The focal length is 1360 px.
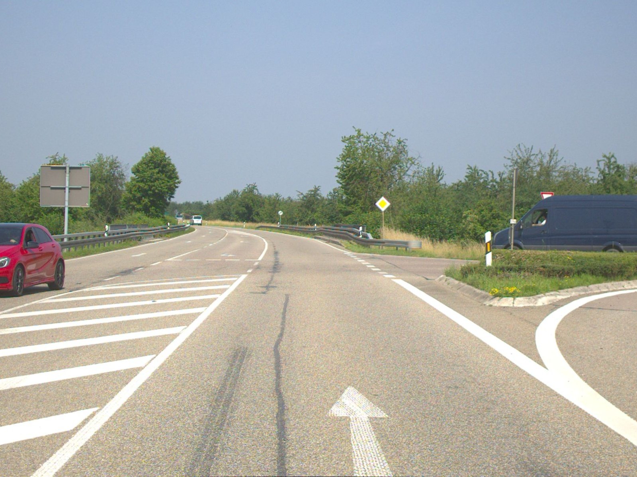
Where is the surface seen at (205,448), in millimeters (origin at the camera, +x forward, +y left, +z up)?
(9266, 767, -1418)

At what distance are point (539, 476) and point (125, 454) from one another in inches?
106

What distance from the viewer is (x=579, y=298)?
1015 inches

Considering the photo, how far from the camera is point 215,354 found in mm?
15526

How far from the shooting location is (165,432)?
9937 millimetres

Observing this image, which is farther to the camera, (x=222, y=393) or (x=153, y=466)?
(x=222, y=393)

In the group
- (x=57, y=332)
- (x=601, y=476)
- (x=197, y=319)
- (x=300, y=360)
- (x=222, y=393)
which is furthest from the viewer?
(x=197, y=319)

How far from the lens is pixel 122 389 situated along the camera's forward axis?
484 inches

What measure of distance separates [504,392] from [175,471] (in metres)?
4.89

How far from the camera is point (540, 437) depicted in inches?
395

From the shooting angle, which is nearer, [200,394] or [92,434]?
[92,434]

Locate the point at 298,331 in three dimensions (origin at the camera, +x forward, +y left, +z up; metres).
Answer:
(18.88, 0.28, -1.29)

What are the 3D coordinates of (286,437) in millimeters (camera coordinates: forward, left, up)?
(9887, 233, -1436)

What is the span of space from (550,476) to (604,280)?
2024 centimetres

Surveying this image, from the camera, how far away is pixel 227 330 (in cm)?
1893

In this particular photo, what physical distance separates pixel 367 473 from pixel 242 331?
10378 mm

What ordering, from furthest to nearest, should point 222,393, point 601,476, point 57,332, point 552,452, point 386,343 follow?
point 57,332
point 386,343
point 222,393
point 552,452
point 601,476

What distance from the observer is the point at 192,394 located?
12.0 meters

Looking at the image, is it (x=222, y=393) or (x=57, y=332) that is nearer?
(x=222, y=393)

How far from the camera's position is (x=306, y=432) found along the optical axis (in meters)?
10.1

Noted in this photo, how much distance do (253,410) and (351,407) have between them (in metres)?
0.83

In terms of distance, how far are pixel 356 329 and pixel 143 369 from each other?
5943 millimetres

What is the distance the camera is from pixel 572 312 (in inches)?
921
